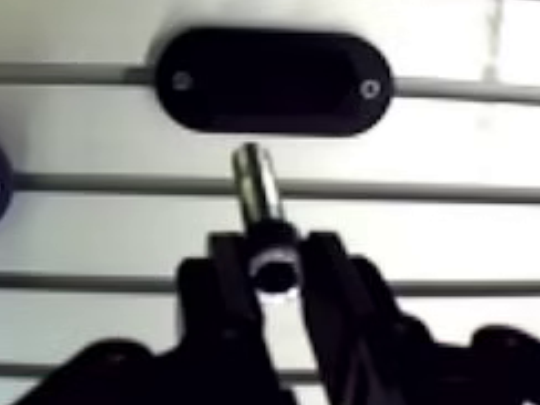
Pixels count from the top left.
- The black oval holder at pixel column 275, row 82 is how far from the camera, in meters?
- 0.357 m
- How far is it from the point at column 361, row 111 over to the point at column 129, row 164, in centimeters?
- 10.5 cm
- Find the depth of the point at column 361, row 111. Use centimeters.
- 36.6 cm
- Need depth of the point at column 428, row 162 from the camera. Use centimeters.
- 39.5 cm
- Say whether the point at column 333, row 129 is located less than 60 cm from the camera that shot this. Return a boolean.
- true
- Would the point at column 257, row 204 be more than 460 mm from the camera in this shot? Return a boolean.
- false
